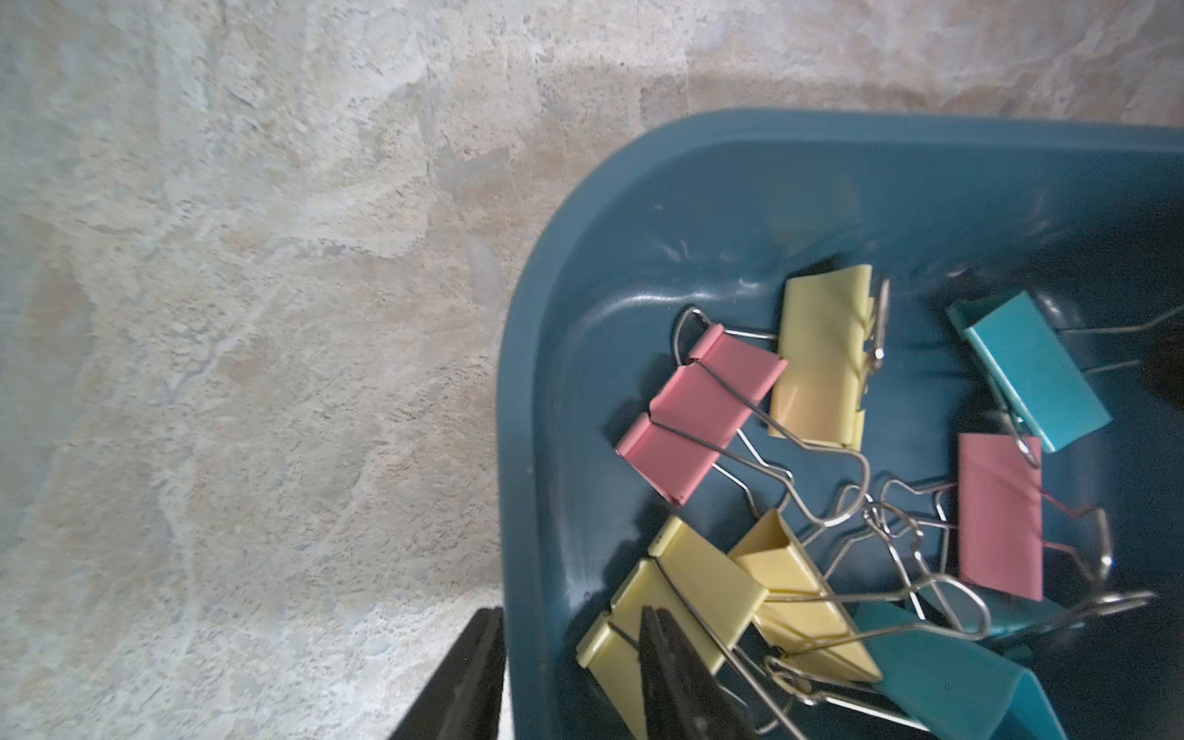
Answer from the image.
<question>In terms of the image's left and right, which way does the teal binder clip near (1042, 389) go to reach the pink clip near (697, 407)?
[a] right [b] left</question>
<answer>[b]</answer>
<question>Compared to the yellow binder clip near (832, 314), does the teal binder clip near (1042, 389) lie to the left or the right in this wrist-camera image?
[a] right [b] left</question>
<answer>[a]</answer>
